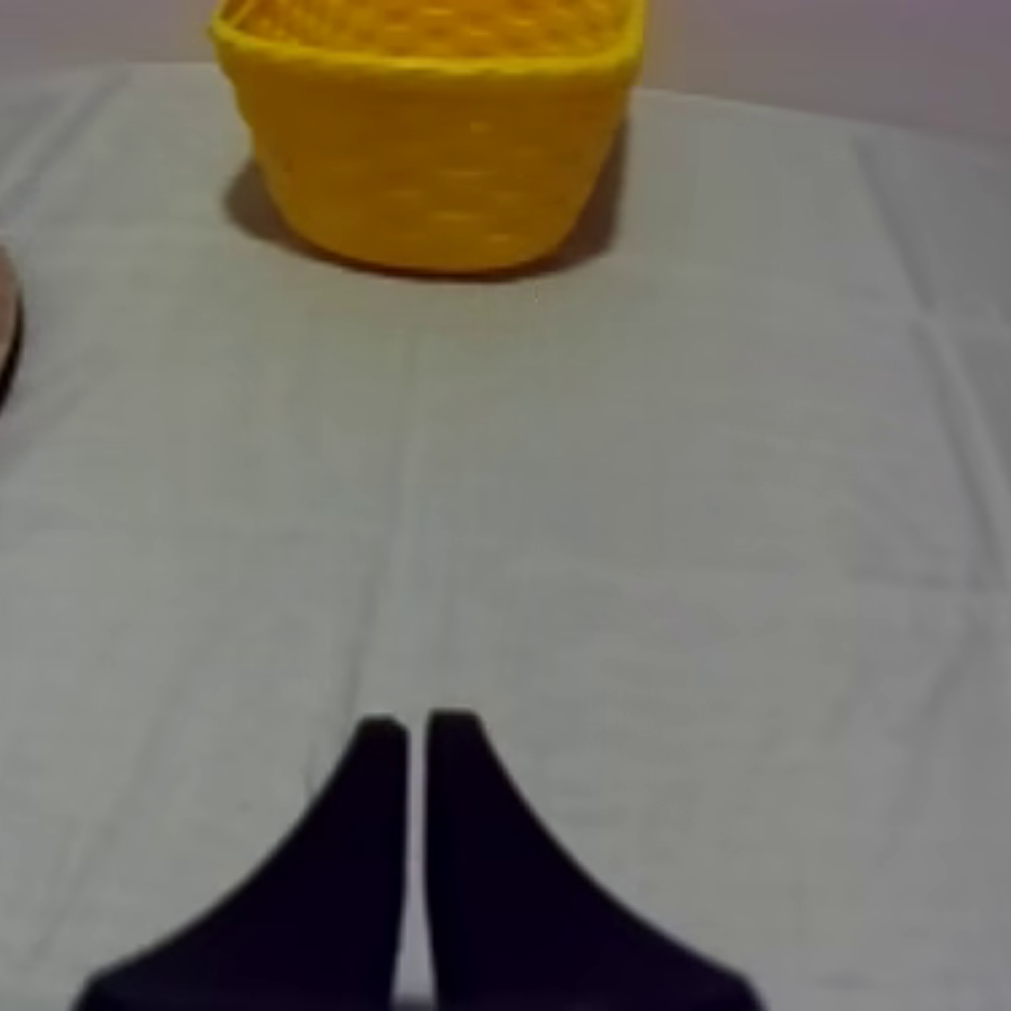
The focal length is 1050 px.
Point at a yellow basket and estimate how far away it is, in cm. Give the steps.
Position in the image: (426, 192)
Edge pixels: (251, 138), (617, 138)
Size in pixels = 617 - 251 = 366 px
Physical size ≈ 15.1 cm
Depth = focal length * physical size / size in pixels = 1050 * 15.1 / 366 = 43.3 cm
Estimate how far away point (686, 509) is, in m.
0.356
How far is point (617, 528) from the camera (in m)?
0.349
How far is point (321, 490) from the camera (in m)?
0.356
